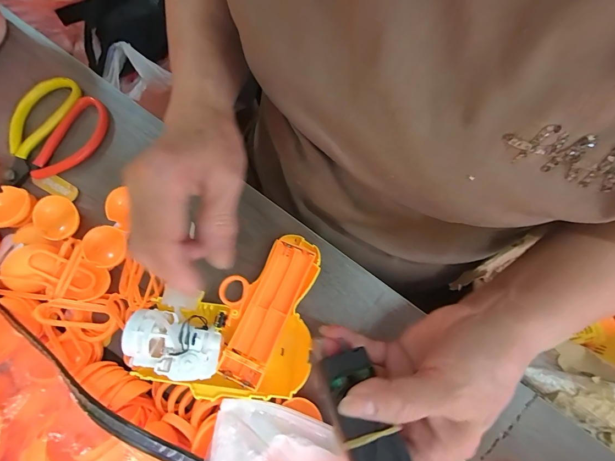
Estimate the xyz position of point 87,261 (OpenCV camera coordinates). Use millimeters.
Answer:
(-192, 27, 267)

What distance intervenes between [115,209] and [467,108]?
280 millimetres

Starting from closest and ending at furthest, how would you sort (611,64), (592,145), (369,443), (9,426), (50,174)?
(611,64), (592,145), (369,443), (9,426), (50,174)

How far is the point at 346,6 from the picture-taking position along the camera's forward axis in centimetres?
15.1

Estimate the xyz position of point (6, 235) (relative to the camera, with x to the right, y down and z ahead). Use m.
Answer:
(-0.284, 0.005, 0.287)

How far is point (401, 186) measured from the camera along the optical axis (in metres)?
0.194

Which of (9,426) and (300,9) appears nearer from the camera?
(300,9)

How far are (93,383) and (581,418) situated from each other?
15.40 inches

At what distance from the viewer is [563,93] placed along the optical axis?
0.421ft

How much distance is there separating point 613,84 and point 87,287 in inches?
14.13

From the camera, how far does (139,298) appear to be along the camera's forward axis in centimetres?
26.5

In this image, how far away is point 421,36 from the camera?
14.3cm

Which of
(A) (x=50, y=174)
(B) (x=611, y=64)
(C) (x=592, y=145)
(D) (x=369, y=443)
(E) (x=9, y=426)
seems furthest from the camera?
(A) (x=50, y=174)

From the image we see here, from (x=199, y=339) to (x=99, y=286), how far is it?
0.386ft

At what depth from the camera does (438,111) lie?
0.155 m

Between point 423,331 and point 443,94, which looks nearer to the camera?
point 443,94

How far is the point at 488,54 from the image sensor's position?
13.5 cm

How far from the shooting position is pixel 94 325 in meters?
0.255

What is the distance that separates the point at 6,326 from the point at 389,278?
12.66 inches

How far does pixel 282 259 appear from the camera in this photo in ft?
0.857

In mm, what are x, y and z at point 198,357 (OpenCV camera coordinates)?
(-80, 93, 225)

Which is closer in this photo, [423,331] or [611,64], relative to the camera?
[611,64]

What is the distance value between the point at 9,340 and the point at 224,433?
18.3cm
